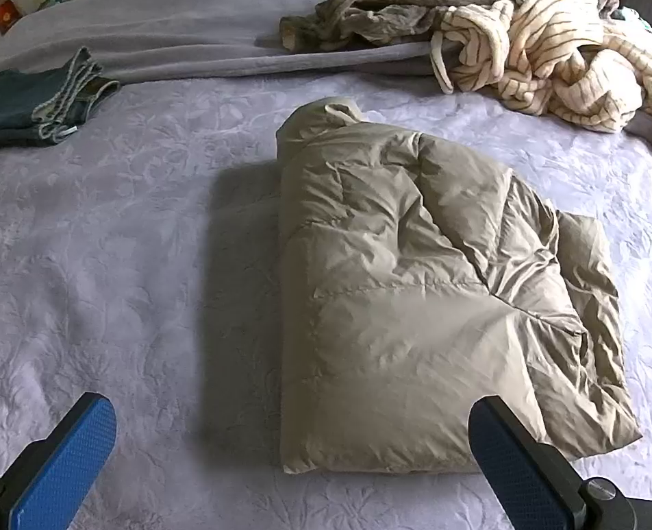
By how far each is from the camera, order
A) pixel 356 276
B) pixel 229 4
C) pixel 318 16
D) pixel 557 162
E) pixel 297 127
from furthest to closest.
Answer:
1. pixel 229 4
2. pixel 318 16
3. pixel 557 162
4. pixel 297 127
5. pixel 356 276

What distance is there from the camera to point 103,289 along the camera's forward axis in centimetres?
38.8

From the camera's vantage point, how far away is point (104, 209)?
44.8 centimetres

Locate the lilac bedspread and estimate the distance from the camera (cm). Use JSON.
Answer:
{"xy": [11, 287], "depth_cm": 37.8}

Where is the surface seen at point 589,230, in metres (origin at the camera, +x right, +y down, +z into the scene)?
(0.252, -0.034, 0.347)

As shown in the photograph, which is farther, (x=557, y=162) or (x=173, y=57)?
(x=173, y=57)

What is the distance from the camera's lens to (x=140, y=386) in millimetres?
340

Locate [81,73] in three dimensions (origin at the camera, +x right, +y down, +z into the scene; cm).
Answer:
(-41.4, -33.7, 58.8)

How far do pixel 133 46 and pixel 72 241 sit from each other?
47.1 centimetres

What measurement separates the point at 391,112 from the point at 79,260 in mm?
459

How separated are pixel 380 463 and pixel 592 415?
0.148 metres

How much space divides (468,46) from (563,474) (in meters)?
0.606

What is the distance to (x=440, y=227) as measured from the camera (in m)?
0.327

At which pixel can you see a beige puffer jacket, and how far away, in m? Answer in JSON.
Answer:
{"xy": [429, 294], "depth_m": 0.290}

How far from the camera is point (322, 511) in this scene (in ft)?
0.946

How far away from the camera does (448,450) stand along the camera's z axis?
0.779ft

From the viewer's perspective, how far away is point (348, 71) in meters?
0.650

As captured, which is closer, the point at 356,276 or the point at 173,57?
the point at 356,276

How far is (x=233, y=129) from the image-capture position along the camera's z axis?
544mm
